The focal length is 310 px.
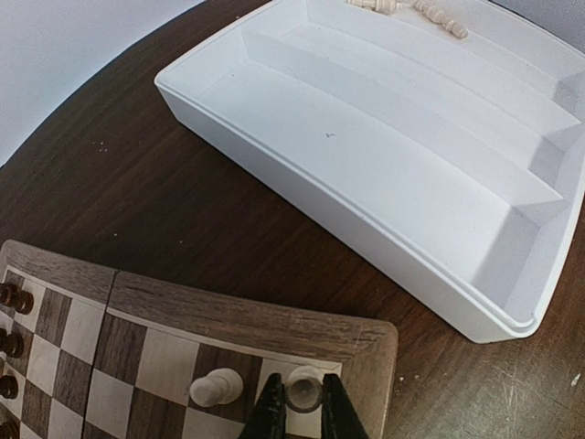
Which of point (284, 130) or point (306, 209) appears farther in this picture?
point (284, 130)

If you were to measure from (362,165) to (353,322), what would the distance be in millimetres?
97

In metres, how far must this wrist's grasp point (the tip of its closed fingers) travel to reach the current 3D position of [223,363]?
0.045

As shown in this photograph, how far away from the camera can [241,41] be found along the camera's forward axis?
221 millimetres

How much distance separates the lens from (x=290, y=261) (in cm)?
16.5

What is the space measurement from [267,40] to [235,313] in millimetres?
197

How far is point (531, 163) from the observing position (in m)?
0.169

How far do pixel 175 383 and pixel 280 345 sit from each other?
53 mm

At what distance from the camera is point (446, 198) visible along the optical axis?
16.6cm

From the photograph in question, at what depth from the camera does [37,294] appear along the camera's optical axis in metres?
0.144

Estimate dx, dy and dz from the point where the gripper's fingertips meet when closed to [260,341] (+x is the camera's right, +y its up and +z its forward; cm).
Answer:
(-1.8, 0.5, 3.1)

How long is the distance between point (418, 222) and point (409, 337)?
0.062 metres

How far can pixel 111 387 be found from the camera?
0.391 feet

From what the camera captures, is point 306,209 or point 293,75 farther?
point 293,75

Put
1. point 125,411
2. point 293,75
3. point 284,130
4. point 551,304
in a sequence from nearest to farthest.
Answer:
1. point 125,411
2. point 551,304
3. point 284,130
4. point 293,75

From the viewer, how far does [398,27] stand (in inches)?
7.92

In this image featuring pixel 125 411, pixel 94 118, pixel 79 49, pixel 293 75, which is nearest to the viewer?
pixel 125 411

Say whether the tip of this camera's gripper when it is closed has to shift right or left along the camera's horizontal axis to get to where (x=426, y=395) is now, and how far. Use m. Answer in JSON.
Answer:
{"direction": "right", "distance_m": 0.060}

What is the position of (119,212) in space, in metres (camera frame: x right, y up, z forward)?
(-0.128, 0.011, 0.191)

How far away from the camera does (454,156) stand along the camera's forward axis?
0.555 ft

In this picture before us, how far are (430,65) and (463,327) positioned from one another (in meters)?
0.198

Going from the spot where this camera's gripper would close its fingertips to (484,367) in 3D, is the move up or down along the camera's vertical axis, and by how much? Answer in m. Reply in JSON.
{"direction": "down", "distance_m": 0.019}

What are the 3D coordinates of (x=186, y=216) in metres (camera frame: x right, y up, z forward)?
(-0.071, 0.008, 0.183)

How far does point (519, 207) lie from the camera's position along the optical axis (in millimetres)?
154

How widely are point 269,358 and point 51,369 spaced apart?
0.437 feet

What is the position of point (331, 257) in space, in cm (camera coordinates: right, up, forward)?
(1.6, -1.5, 16.3)

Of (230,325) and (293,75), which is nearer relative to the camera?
(230,325)
